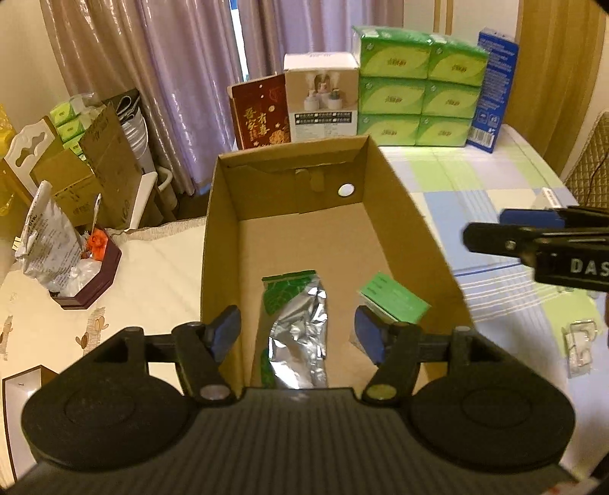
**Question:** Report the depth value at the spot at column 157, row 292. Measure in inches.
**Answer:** 28

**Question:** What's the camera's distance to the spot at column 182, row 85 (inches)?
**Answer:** 48

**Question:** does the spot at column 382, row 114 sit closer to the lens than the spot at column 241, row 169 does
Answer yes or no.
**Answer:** No.

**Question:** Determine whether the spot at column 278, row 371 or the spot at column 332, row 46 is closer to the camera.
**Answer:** spot at column 278, row 371

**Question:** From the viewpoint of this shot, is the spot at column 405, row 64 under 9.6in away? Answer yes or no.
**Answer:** No.

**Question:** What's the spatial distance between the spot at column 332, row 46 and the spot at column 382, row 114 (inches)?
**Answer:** 38

